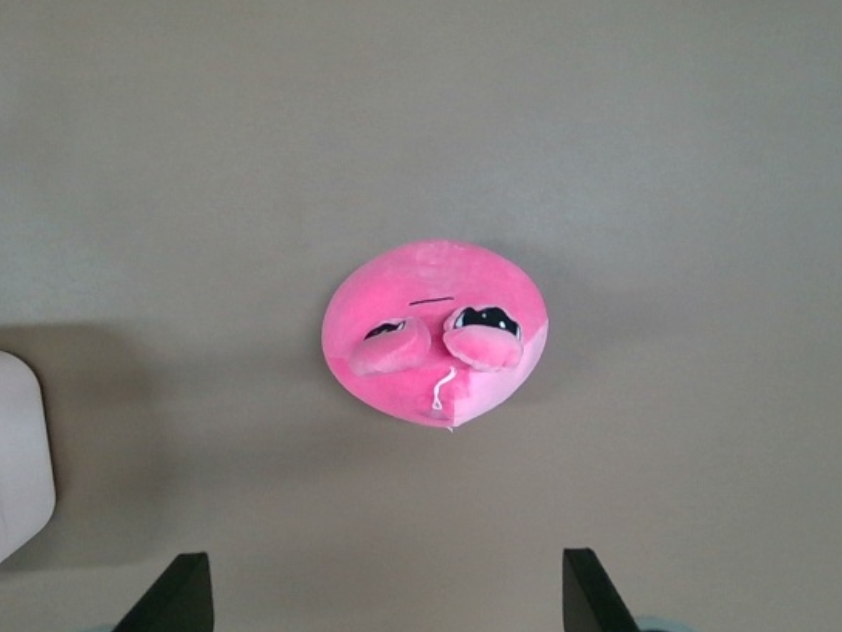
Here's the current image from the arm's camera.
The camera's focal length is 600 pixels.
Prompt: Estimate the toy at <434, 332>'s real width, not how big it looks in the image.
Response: 17.8 centimetres

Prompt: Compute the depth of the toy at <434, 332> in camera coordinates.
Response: 44.1 centimetres

